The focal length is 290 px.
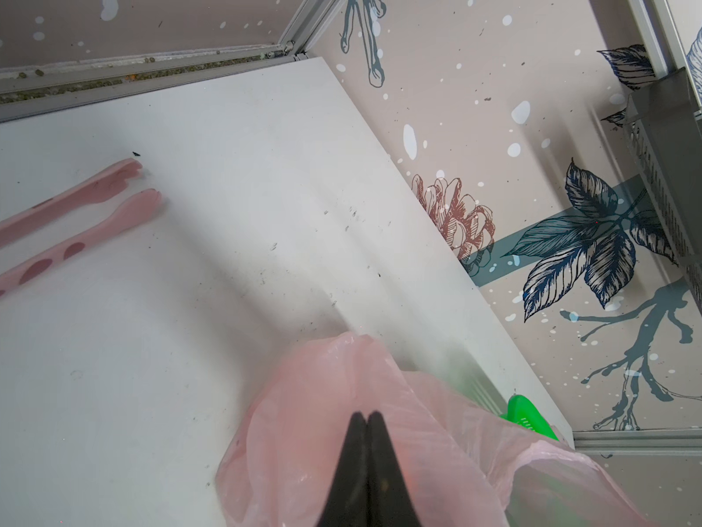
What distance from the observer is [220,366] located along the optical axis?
0.865 ft

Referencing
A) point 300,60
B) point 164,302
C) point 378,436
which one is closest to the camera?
point 378,436

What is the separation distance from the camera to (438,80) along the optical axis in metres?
0.526

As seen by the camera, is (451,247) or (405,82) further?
(451,247)

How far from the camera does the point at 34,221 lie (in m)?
0.201

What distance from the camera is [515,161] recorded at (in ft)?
1.804

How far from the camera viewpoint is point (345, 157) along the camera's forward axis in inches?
19.89

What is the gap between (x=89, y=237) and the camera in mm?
209

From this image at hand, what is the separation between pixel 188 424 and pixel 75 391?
74 mm

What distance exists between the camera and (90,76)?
320 mm

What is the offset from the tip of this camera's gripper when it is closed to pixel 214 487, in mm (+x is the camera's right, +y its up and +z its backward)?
(-106, -109, -137)

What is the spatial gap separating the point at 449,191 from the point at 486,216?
0.314 feet

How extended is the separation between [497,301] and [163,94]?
0.742m

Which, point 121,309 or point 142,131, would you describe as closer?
point 121,309

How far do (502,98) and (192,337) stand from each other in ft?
1.888

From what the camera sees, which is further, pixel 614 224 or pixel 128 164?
pixel 614 224

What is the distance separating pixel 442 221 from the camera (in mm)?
668

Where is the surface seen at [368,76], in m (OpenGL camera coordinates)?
(0.035, 0.340, -0.566)

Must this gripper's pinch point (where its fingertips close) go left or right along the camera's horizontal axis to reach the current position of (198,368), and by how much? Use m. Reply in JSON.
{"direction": "left", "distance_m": 0.129}

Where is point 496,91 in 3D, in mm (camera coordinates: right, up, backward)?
(257, 282, -502)

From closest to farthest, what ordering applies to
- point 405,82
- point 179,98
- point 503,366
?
point 179,98 → point 405,82 → point 503,366

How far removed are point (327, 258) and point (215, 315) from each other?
16.1cm

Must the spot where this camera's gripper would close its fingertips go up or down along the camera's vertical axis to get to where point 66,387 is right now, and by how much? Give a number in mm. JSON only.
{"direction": "down", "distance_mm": 25}

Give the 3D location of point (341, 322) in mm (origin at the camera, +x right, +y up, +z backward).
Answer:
(-11, -69, -375)

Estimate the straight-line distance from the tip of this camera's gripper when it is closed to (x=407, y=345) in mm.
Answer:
370

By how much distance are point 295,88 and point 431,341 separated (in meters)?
0.446

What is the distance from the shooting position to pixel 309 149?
1.461 ft
